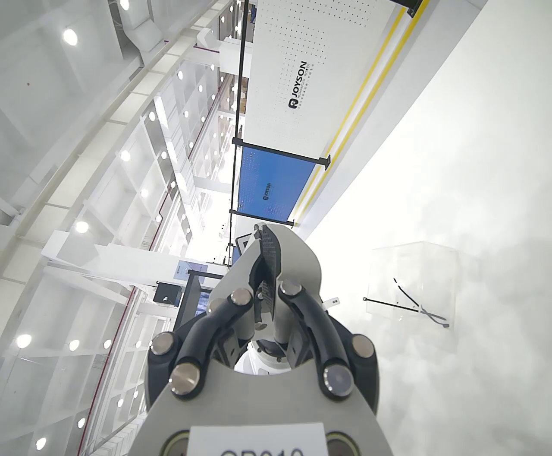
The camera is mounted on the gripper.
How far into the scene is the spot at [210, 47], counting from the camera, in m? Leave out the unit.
3.829
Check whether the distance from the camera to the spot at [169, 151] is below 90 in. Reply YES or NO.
NO
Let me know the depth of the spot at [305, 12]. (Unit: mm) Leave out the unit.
1248
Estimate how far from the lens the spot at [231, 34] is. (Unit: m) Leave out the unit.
4.902
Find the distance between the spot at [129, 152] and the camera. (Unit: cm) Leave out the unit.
309.1
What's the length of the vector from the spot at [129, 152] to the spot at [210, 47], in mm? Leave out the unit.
2619
